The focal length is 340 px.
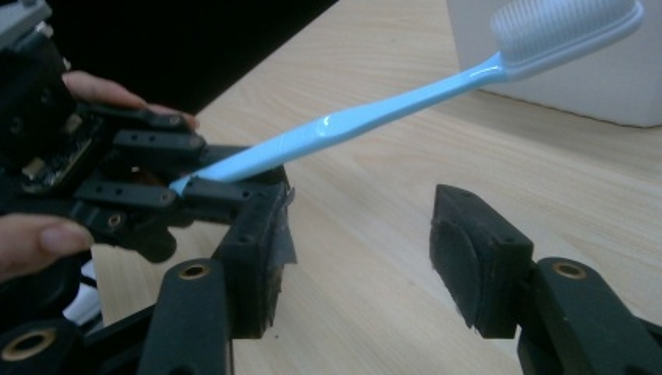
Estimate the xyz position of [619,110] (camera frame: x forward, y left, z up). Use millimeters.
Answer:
(193, -165, 44)

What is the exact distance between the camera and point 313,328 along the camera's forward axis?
200mm

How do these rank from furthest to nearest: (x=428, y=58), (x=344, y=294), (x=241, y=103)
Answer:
(x=241, y=103)
(x=428, y=58)
(x=344, y=294)

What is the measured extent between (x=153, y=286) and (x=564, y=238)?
0.956 ft

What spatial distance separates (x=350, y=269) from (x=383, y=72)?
214 millimetres

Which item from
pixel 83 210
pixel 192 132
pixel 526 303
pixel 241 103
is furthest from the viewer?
pixel 241 103

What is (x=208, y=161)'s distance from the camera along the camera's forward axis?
0.160m

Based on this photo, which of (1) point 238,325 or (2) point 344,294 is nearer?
(1) point 238,325

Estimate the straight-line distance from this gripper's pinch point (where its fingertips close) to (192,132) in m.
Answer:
0.107

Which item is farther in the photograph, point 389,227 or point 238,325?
point 389,227

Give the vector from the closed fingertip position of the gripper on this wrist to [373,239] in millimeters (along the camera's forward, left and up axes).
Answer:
(109, -20, -28)

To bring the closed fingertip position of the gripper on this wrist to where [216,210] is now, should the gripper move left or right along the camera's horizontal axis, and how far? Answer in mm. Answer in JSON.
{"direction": "left", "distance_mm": 59}

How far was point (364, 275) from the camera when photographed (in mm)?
208

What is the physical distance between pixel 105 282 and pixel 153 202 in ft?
0.741

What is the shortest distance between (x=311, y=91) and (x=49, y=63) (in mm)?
252

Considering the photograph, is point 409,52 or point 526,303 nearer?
point 526,303

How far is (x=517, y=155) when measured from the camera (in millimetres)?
217

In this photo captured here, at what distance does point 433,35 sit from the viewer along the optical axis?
0.349 m

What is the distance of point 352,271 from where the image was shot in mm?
214

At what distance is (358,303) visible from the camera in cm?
19.8

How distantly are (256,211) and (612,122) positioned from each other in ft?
0.751

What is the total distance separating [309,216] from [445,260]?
176 millimetres

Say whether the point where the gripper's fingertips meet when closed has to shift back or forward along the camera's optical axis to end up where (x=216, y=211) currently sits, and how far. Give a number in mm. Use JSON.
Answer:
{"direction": "forward", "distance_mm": 38}

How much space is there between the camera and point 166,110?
0.180 meters

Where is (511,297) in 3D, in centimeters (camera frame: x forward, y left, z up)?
(7.1, -3.8, -2.3)

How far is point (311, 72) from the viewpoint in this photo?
40.5cm

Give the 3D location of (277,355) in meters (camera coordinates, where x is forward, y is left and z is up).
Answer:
(0.199, 0.031, -0.099)
